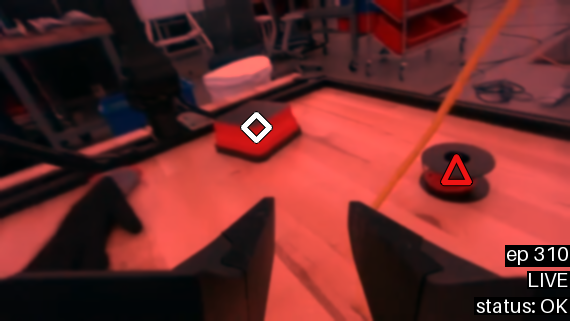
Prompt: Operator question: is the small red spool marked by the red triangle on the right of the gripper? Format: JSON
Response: {"value": true}

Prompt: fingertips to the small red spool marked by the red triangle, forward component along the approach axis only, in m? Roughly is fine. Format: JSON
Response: {"value_m": 0.17}

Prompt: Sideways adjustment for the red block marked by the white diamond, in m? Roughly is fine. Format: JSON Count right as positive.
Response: {"right_m": -0.05}

